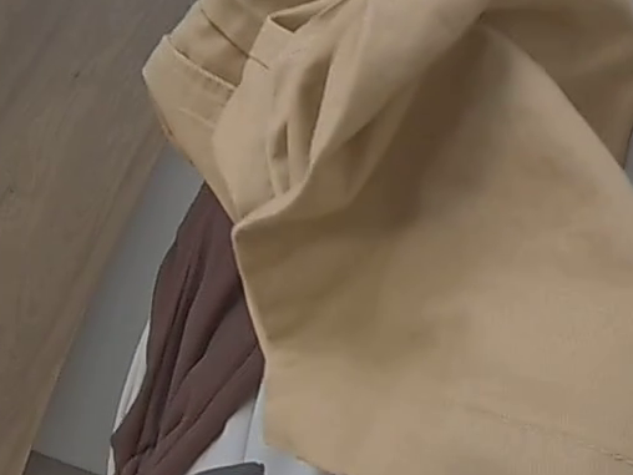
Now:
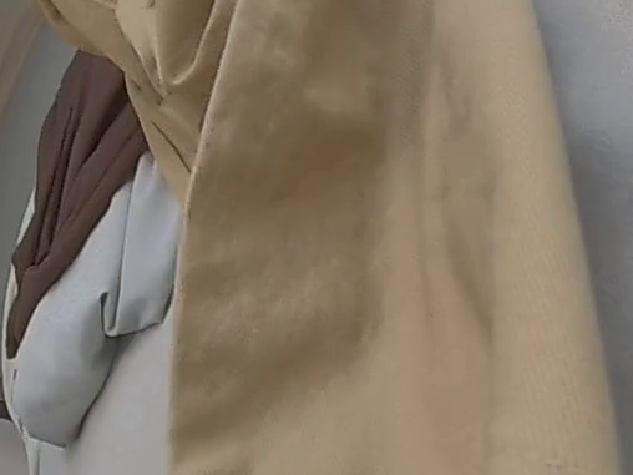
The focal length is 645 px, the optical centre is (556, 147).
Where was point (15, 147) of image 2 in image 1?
[140, 252]
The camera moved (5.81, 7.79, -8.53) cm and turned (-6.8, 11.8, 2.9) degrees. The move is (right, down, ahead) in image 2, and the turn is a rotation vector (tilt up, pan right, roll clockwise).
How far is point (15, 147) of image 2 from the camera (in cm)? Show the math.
In image 1: (140, 252)
Lens distortion: too large to triangulate
Depth ≈ 67.6 cm
